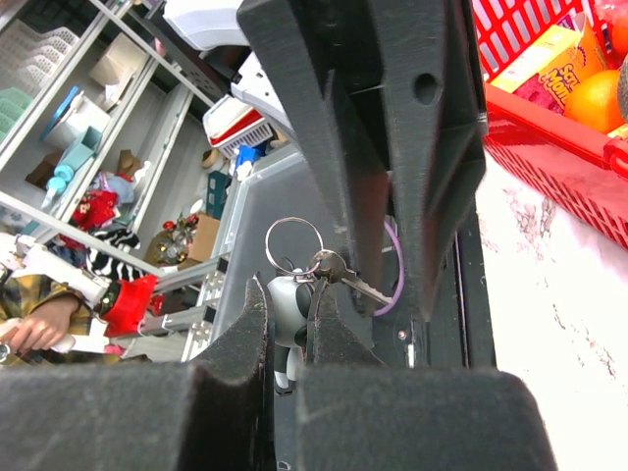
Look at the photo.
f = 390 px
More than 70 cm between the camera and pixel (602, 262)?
no
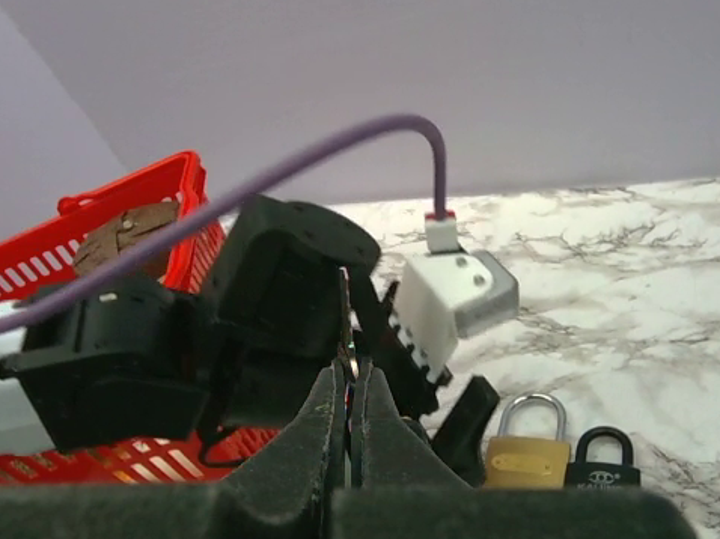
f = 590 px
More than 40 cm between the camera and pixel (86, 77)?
yes
